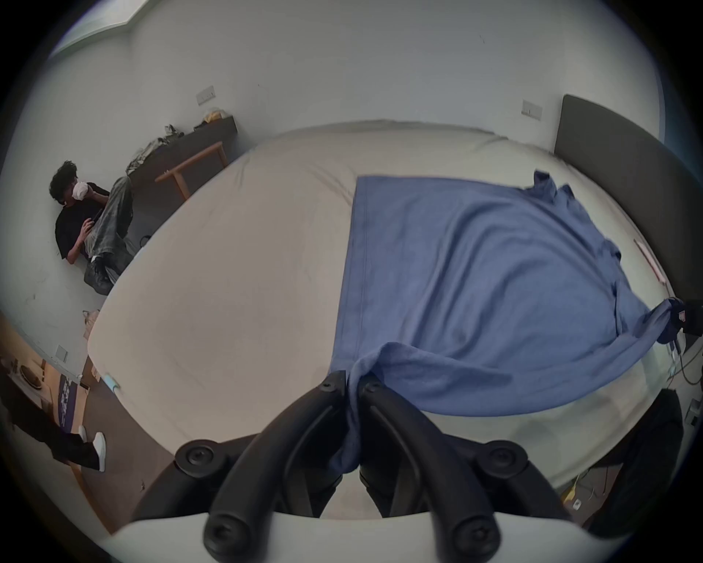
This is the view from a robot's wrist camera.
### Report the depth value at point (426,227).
around 0.314 metres

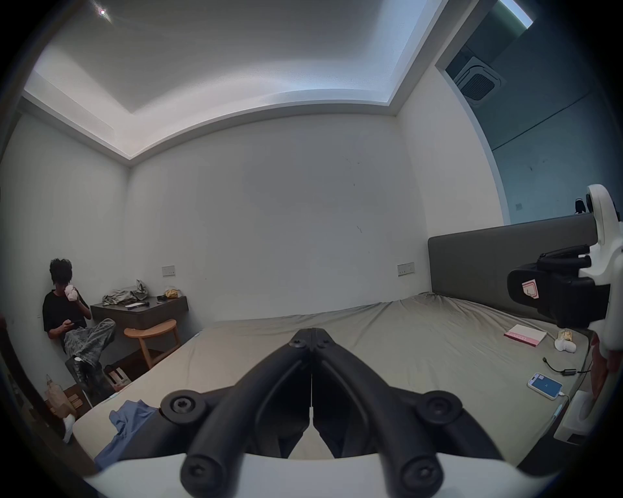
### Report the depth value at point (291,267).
around 1.465 metres

